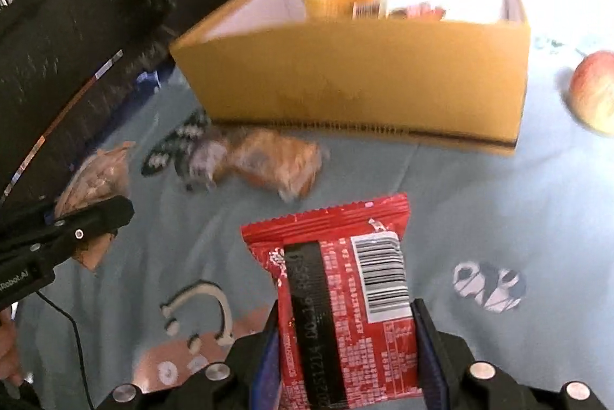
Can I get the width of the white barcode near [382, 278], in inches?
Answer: 0.6 in
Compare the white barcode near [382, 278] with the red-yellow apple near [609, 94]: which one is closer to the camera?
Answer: the white barcode
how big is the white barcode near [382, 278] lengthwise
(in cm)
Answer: 2.9 cm
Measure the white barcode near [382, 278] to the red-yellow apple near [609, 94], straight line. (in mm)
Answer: 259 mm
